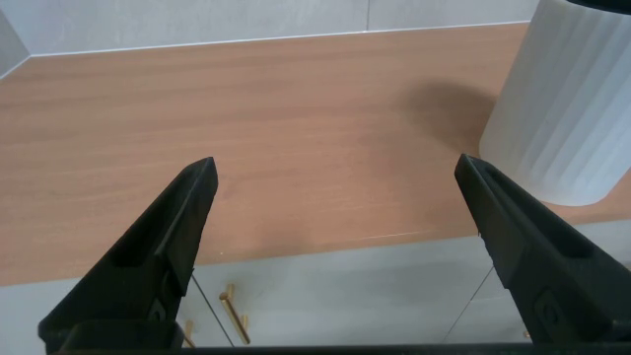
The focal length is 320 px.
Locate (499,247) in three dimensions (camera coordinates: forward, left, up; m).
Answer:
(0.101, -0.058, -0.021)

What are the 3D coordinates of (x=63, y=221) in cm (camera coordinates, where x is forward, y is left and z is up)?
(33.8, 27.5, -4.3)

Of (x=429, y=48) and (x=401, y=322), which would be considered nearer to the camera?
(x=401, y=322)

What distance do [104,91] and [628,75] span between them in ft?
2.244

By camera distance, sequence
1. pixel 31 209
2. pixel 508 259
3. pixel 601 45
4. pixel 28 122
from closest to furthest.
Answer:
pixel 508 259 < pixel 601 45 < pixel 31 209 < pixel 28 122

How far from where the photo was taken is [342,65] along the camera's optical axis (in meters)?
0.608

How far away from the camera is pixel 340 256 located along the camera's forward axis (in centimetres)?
35.7

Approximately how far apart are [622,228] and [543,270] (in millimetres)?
462

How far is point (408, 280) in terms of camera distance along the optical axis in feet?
1.410

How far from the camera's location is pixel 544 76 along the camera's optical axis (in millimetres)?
306

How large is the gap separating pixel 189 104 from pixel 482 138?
1.433 feet

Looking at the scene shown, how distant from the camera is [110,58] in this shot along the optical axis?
25.08 inches

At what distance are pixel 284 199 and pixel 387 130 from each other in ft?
0.627

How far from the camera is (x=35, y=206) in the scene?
0.353 meters

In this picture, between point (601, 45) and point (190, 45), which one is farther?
point (190, 45)

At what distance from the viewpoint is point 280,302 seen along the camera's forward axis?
1.436 ft

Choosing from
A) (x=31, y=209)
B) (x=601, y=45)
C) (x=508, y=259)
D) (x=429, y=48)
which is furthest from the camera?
(x=429, y=48)

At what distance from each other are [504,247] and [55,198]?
44.7 centimetres

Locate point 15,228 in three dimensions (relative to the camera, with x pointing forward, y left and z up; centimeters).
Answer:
(33.2, 32.2, -4.9)

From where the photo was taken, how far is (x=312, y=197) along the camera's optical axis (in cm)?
36.1

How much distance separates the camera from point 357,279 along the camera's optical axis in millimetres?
408

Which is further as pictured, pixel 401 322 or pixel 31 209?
pixel 401 322

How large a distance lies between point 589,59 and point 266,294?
414 mm
